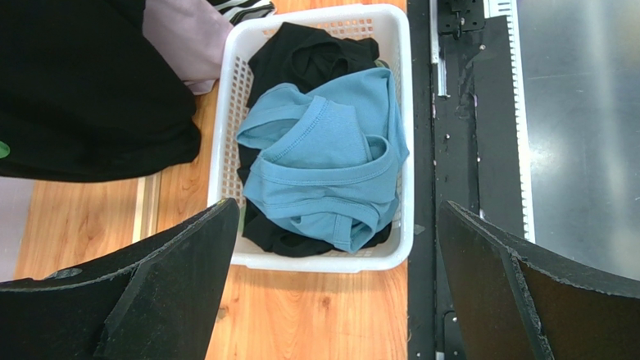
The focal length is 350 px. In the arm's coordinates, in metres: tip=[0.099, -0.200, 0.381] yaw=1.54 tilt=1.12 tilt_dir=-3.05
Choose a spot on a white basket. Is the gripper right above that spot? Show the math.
White basket: at (357, 21)
Spot straight below the gripper: (395, 236)
Error right in the image: about -0.045 m
Error up in the image: about 0.294 m
Image right, in the arm's axes = (cos(yaw), sin(yaw)) = (cos(1.54), sin(1.54)) = (0.031, 1.000)
Image up, in the arm's axes = (-sin(yaw), cos(yaw)) = (-1.000, 0.031)
Move = error right * image right + error up * image up = -0.045 * (0.031, 1.000) + 0.294 * (-1.000, 0.031) = (-0.295, -0.036) m
Target = tip + move = (0.099, -0.200) + (-0.295, -0.036) = (-0.196, -0.236) m
Distance to move = sqrt((-0.295)^2 + (-0.036)^2) = 0.297 m
Lined up (within 0.02 m)? 0.297 >= 0.02, so no
